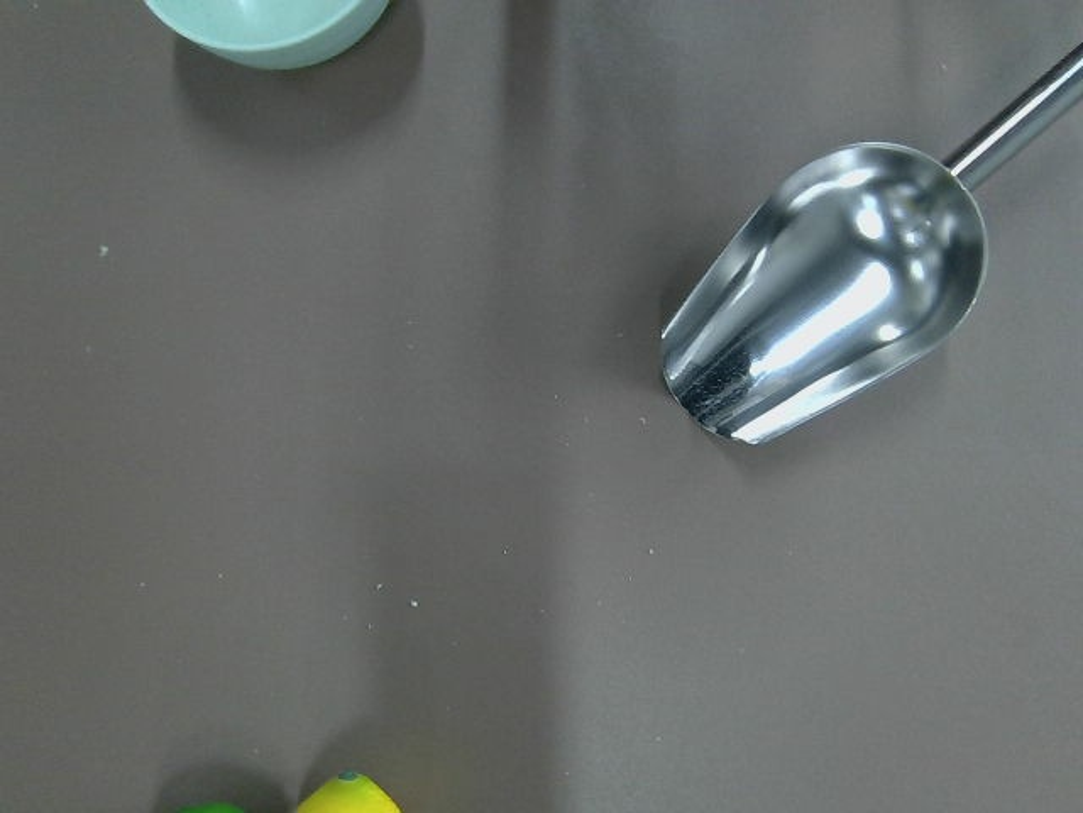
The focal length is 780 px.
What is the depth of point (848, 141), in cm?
37.9
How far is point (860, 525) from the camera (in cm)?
36.7
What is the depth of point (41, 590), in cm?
40.6
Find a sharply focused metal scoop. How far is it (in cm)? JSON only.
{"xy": [855, 270], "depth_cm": 34.9}
